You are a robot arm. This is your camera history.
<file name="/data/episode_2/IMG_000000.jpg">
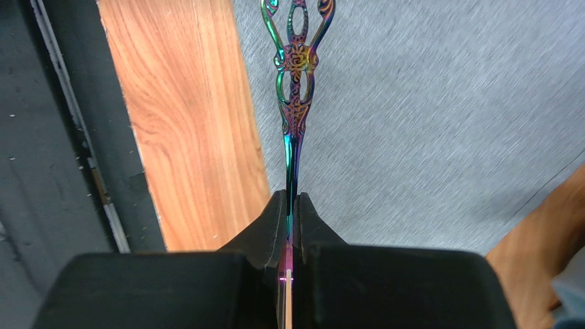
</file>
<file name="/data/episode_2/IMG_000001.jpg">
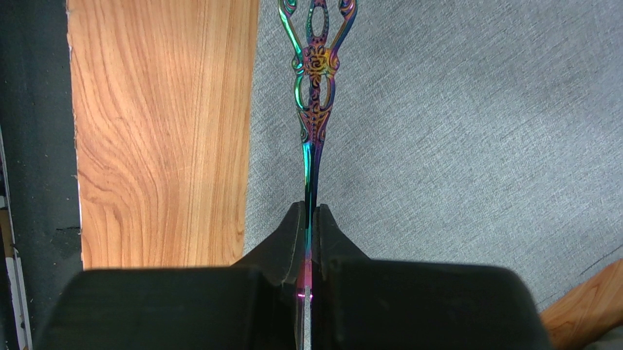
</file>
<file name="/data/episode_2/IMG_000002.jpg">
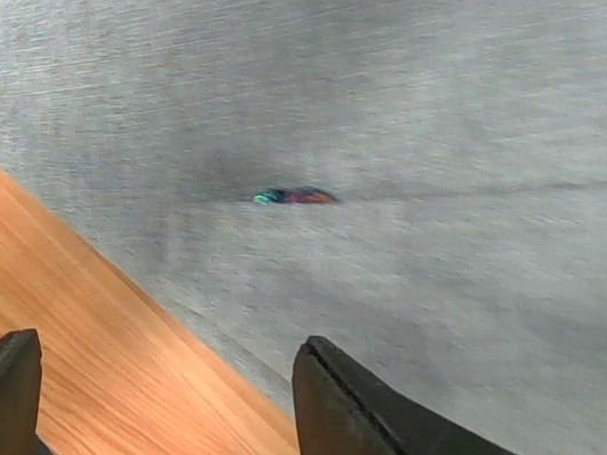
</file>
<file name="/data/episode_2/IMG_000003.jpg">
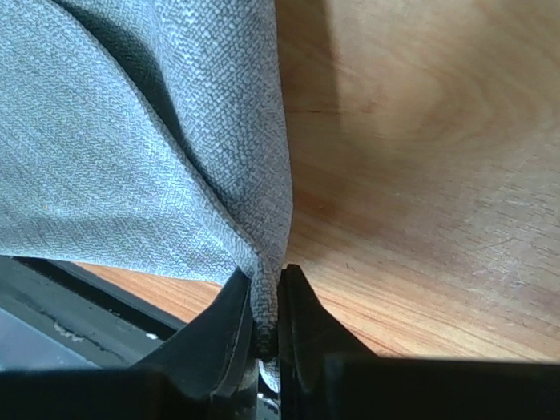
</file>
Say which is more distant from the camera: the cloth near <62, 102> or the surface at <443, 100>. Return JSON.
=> {"answer": "cloth near <62, 102>"}
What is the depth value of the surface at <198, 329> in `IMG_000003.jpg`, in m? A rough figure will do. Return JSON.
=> {"answer_m": 0.09}
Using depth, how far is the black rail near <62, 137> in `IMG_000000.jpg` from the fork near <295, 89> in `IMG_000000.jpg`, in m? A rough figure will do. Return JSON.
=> {"answer_m": 0.16}
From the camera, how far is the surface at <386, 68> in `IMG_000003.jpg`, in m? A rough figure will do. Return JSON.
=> {"answer_m": 0.10}
